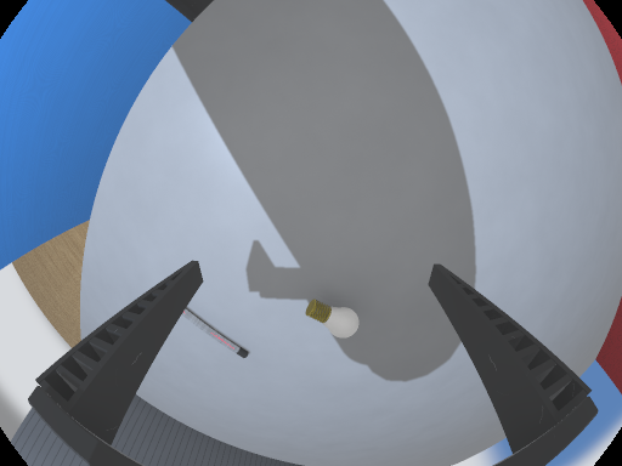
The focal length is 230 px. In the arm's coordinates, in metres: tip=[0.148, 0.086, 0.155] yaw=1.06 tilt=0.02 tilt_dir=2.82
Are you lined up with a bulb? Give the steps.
Bulb: at (334, 318)
Where the gripper would land: (316, 222)
Offset right in the picture ≈ 0.013 m
Offset up in the picture ≈ -0.064 m
Picture right, in the arm's axes = (cos(yaw), sin(yaw)) = (cos(1.06), sin(1.06)) = (0.489, 0.872)
Picture up, in the arm's axes = (-sin(yaw), cos(yaw)) = (-0.872, 0.489)
Move = offset right × picture right + offset up × picture up = 0.013 × (0.489, 0.872) + (-0.064) × (-0.872, 0.489) = (0.062, -0.020) m
Goal = tip + move = (0.148, 0.086) + (0.062, -0.020) = (0.210, 0.066) m
Distance to move = √(0.062² + (-0.020)²) = 0.065 m
Lined up (within 0.02 m)? 0.065 ≥ 0.02, so no
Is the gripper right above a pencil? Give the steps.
Pencil: at (214, 334)
Where the gripper would land: (316, 222)
Offset right in the picture ≈ -0.091 m
Offset up in the picture ≈ -0.103 m
Picture right, in the arm's axes = (cos(yaw), sin(yaw)) = (cos(1.06), sin(1.06)) = (0.489, 0.872)
Picture up, in the arm's axes = (-sin(yaw), cos(yaw)) = (-0.872, 0.489)
Move = offset right × picture right + offset up × picture up = -0.091 × (0.489, 0.872) + (-0.103) × (-0.872, 0.489) = (0.045, -0.130) m
Goal = tip + move = (0.148, 0.086) + (0.045, -0.130) = (0.193, -0.044) m
Distance to move = √(0.045² + (-0.130)²) = 0.138 m
Lined up (within 0.02 m)? 0.138 ≥ 0.02, so no
